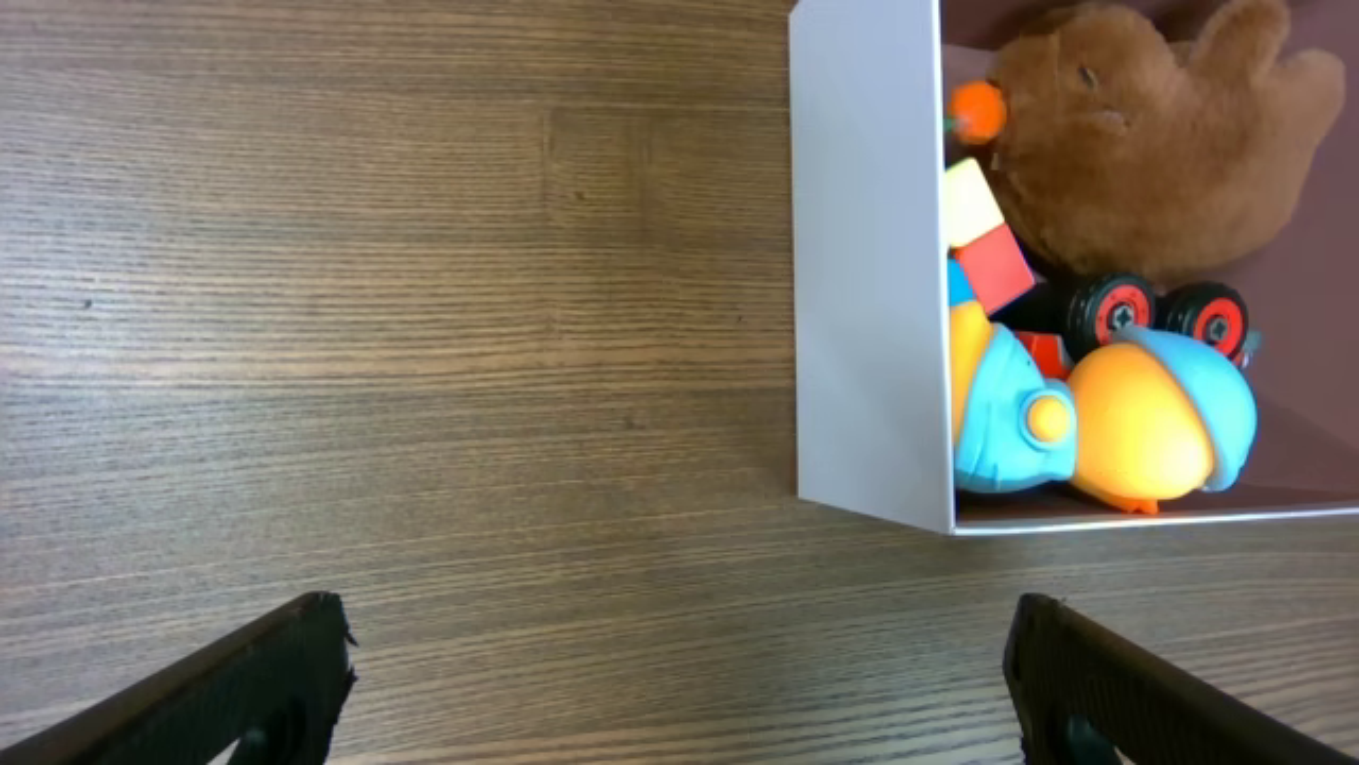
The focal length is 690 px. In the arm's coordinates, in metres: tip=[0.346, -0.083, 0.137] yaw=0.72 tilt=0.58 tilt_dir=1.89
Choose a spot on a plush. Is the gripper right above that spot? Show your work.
Plush: pixel (1162, 134)
Going straight down, the gripper lands at: (570, 512)
Gap right in the picture ≈ 0.184 m
Gap up in the picture ≈ 0.128 m
Picture right, in the arm's axes = (cos(yaw), sin(yaw)) = (cos(0.72), sin(0.72)) = (0.752, 0.659)
Picture up, in the arm's axes = (-sin(yaw), cos(yaw)) = (-0.659, 0.752)
Move = gap right * picture right + gap up * picture up = 0.184 * (0.752, 0.659) + 0.128 * (-0.659, 0.752) = (0.054, 0.218) m
Goal = tip + move = (0.346, -0.083) + (0.054, 0.218) = (0.400, 0.135) m
Length of the move = sqrt(0.054^2 + 0.218^2) = 0.225 m
Lined up (within 0.02 m)? 0.225 >= 0.02, so no
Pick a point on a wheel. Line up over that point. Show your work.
Wheel: pixel (1205, 315)
Going straight down, the gripper lands at: (570, 512)
Gap right in the picture ≈ 0.207 m
Gap up in the picture ≈ 0.070 m
Picture right, in the arm's axes = (cos(yaw), sin(yaw)) = (cos(0.72), sin(0.72)) = (0.752, 0.659)
Picture up, in the arm's axes = (-sin(yaw), cos(yaw)) = (-0.659, 0.752)
Move = gap right * picture right + gap up * picture up = 0.207 * (0.752, 0.659) + 0.070 * (-0.659, 0.752) = (0.110, 0.189) m
Goal = tip + move = (0.346, -0.083) + (0.110, 0.189) = (0.456, 0.106) m
Length of the move = sqrt(0.110^2 + 0.189^2) = 0.219 m
Already lined up (within 0.02 m)? 0.219 >= 0.02, so no
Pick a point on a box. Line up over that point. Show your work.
Box: pixel (871, 54)
Going straight down, the gripper lands at: (570, 512)
Gap right in the picture ≈ 0.081 m
Gap up in the picture ≈ 0.143 m
Picture right, in the arm's axes = (cos(yaw), sin(yaw)) = (cos(0.72), sin(0.72)) = (0.752, 0.659)
Picture up, in the arm's axes = (-sin(yaw), cos(yaw)) = (-0.659, 0.752)
Move = gap right * picture right + gap up * picture up = 0.081 * (0.752, 0.659) + 0.143 * (-0.659, 0.752) = (-0.033, 0.161) m
Goal = tip + move = (0.346, -0.083) + (-0.033, 0.161) = (0.313, 0.078) m
Length of the move = sqrt((-0.033)^2 + 0.161^2) = 0.164 m
Already lined up (within 0.02 m)? 0.164 >= 0.02, so no
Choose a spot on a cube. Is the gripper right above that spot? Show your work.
Cube: pixel (992, 264)
Going straight down, the gripper lands at: (570, 512)
Gap right in the picture ≈ 0.133 m
Gap up in the picture ≈ 0.086 m
Picture right, in the arm's axes = (cos(yaw), sin(yaw)) = (cos(0.72), sin(0.72)) = (0.752, 0.659)
Picture up, in the arm's axes = (-sin(yaw), cos(yaw)) = (-0.659, 0.752)
Move = gap right * picture right + gap up * picture up = 0.133 * (0.752, 0.659) + 0.086 * (-0.659, 0.752) = (0.043, 0.152) m
Goal = tip + move = (0.346, -0.083) + (0.043, 0.152) = (0.389, 0.069) m
Length of the move = sqrt(0.043^2 + 0.152^2) = 0.158 m
Lined up (within 0.02 m)? 0.158 >= 0.02, so no
